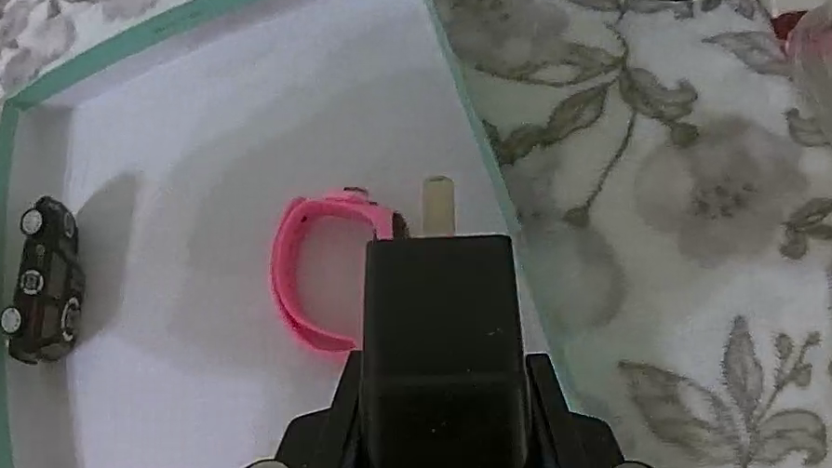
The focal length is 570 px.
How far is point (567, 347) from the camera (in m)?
0.194
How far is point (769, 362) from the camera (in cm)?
18.1
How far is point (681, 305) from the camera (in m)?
0.194
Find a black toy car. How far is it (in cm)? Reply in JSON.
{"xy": [46, 284], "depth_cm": 19.9}
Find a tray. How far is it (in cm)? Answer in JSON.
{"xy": [0, 214], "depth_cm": 22.4}
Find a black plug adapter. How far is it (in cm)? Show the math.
Location: (442, 372)
Endpoints: (360, 388), (526, 379)
Size in the image = sqrt((526 - 360)**2 + (388 - 379)**2) = 166 px
True size ~ 2.8 cm
Distance from the camera = focal length * true size / size in the image = 570 * 2.8 / 166 = 9.6 cm
